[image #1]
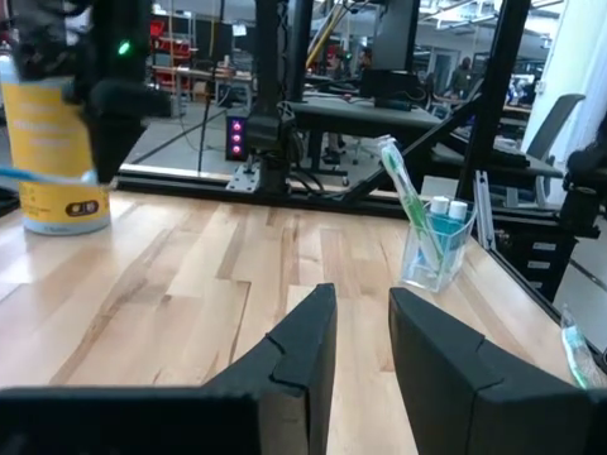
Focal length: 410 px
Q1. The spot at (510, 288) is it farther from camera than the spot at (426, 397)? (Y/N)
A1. Y

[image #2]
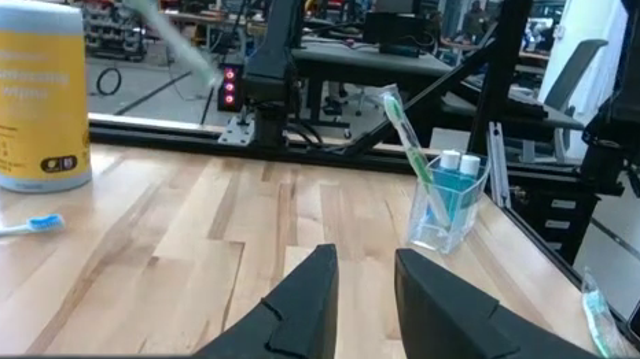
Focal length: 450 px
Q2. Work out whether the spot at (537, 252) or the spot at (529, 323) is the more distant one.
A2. the spot at (537, 252)

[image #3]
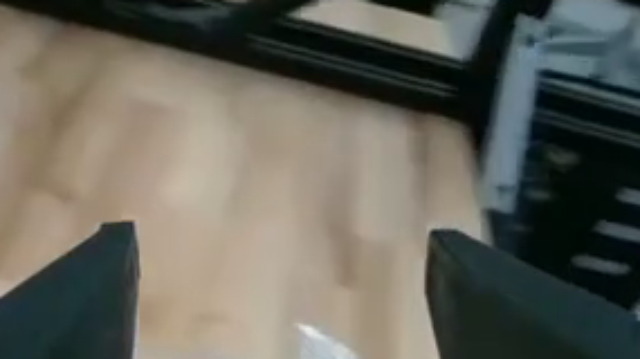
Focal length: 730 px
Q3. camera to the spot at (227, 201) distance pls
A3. 489 millimetres

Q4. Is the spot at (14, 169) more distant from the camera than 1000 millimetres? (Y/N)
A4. N

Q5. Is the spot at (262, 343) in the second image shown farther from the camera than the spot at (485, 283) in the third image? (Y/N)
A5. N

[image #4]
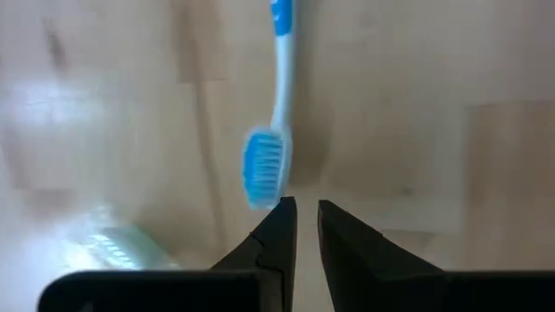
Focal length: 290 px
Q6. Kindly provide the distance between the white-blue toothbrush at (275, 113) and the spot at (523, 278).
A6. 88 millimetres

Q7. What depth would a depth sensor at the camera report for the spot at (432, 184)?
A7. 106 millimetres

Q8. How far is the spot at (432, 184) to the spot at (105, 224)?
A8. 152 millimetres

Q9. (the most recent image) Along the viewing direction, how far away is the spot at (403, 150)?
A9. 105 millimetres

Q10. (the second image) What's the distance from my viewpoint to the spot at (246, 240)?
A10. 406 millimetres

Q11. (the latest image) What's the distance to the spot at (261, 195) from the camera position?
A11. 105 millimetres

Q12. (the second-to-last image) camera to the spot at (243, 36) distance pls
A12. 608 millimetres

